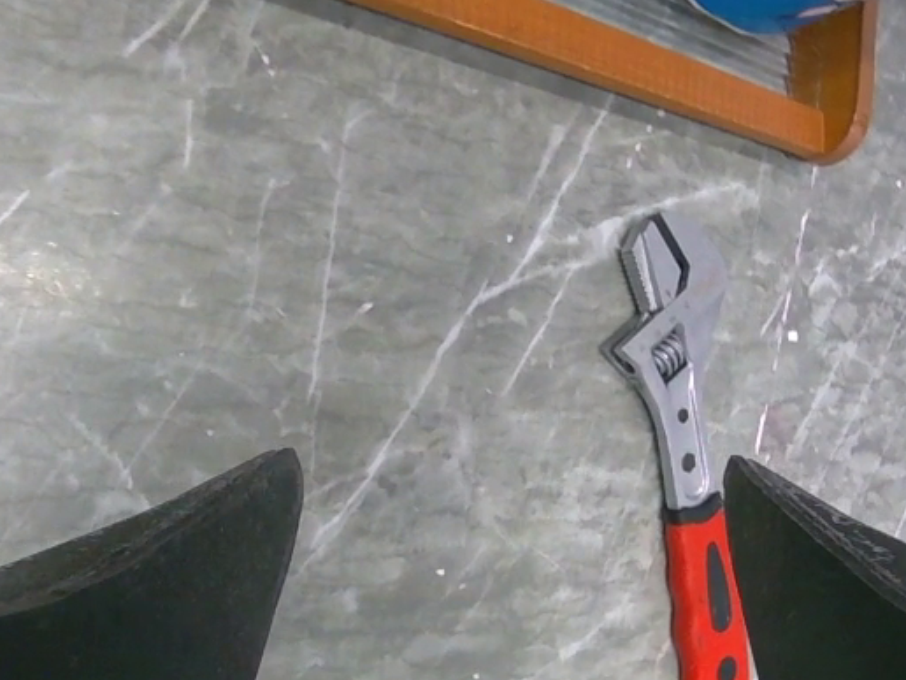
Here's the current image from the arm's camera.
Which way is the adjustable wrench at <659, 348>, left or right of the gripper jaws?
right
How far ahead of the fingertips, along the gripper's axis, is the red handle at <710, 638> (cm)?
4.1
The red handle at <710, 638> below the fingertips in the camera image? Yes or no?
Yes
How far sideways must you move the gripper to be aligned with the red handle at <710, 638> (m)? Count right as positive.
0.080
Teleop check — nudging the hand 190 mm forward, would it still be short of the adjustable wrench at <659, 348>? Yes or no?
No
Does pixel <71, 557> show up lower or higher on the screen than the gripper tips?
Lower
